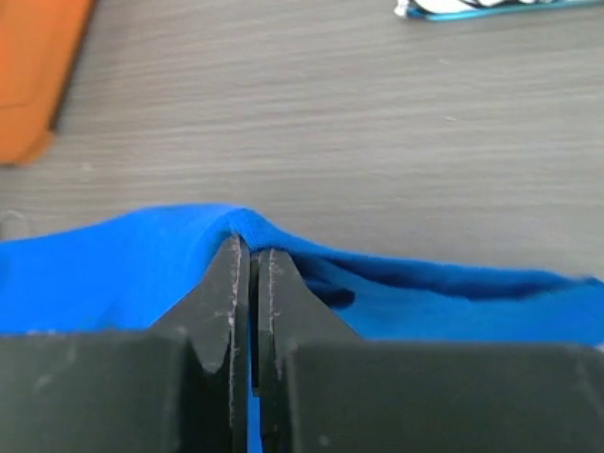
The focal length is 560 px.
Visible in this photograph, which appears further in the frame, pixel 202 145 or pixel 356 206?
pixel 202 145

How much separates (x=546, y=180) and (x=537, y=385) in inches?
19.80

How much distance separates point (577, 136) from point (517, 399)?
52.2 cm

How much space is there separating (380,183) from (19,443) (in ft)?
1.727

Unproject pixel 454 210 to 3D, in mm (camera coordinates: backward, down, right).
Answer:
(-514, -15, 137)

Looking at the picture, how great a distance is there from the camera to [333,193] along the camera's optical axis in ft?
1.837

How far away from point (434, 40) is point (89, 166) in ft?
1.425

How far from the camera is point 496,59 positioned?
1.770 ft

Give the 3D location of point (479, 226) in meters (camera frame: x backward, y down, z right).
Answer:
(-0.504, -0.001, 0.155)

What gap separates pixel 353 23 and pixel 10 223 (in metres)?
0.498

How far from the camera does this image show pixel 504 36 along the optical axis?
543 mm

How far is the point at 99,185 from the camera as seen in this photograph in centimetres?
66.9

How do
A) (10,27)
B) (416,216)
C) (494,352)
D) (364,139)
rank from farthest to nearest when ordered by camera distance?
(10,27) → (364,139) → (416,216) → (494,352)

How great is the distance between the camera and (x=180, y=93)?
0.664 m

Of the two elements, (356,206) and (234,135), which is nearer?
(356,206)

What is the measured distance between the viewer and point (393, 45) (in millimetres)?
583

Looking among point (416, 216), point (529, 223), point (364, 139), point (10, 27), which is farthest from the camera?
point (10, 27)

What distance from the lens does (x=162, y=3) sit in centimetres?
72.0

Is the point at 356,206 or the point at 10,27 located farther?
the point at 10,27

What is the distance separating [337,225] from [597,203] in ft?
0.733

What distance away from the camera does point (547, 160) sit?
499 mm

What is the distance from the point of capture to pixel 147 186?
64.3cm

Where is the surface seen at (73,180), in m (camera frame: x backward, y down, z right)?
(-0.685, -0.057, -0.288)
